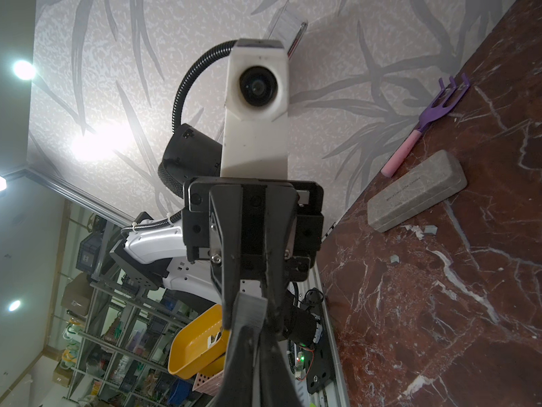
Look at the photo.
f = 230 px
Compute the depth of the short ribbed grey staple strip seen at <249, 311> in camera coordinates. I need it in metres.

about 0.087 m

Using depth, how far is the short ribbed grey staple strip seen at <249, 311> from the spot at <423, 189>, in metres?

about 0.398 m

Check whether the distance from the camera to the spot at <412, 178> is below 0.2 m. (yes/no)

no

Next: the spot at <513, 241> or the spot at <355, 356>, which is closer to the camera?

the spot at <513, 241>

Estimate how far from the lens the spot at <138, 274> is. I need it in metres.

about 0.395 m

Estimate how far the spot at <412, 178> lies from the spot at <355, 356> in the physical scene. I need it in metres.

about 0.301 m

